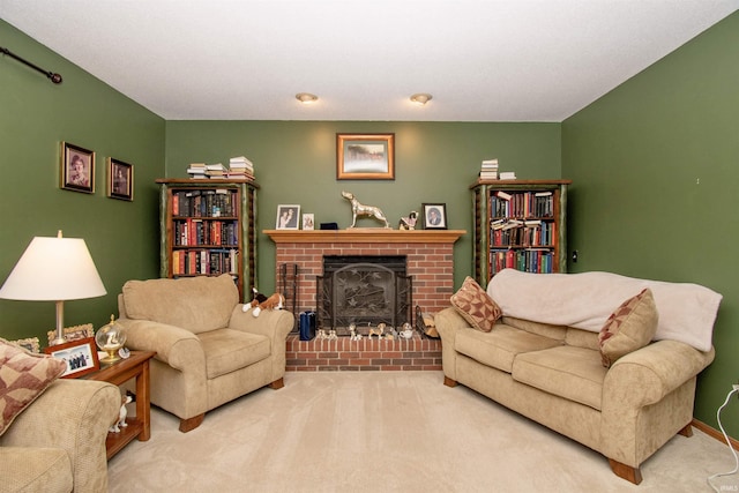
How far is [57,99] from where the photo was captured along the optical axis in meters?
2.46

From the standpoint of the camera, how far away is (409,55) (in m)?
2.48

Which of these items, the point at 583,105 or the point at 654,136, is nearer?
the point at 654,136

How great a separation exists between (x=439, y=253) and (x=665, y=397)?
82.7 inches

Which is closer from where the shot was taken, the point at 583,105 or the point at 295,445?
the point at 295,445

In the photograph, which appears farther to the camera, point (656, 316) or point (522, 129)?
point (522, 129)

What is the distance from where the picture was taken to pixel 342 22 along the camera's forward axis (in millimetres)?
2107

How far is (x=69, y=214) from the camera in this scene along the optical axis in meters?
2.57

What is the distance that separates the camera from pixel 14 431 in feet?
4.12

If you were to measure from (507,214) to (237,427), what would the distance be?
3.01 m

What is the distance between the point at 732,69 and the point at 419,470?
2.86m

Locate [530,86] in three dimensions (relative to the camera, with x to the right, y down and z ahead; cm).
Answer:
(135, -134, 296)

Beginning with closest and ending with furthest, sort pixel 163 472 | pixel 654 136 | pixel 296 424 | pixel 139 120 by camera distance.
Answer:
pixel 163 472 → pixel 296 424 → pixel 654 136 → pixel 139 120

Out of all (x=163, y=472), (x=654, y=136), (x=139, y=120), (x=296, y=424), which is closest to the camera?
(x=163, y=472)

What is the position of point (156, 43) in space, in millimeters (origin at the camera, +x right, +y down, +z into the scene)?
(-1396, -1332, 2316)

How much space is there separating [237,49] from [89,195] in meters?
1.63

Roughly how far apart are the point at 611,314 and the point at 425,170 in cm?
226

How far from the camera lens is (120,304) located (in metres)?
2.52

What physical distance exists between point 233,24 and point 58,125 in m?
1.48

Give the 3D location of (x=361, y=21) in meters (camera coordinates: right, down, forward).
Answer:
(-0.04, -1.33, 2.10)

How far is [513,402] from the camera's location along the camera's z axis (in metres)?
2.25

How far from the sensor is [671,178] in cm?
247

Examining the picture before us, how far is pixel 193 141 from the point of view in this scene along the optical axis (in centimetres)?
377
